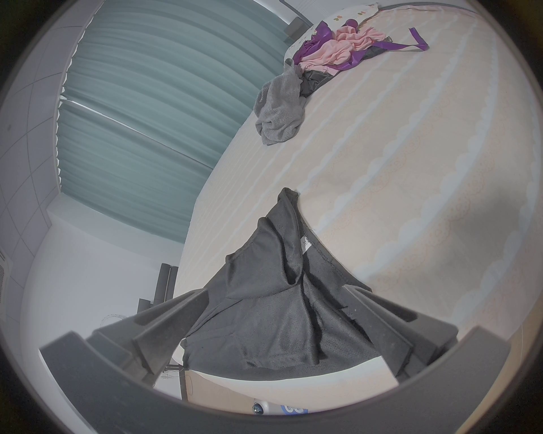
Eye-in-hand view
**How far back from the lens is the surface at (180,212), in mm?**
1926

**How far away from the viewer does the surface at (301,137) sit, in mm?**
282

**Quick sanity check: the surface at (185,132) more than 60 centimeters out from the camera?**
Yes

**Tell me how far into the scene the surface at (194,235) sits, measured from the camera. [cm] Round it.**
82

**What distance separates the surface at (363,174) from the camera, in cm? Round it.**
15

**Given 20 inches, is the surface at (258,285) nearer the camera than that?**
Yes

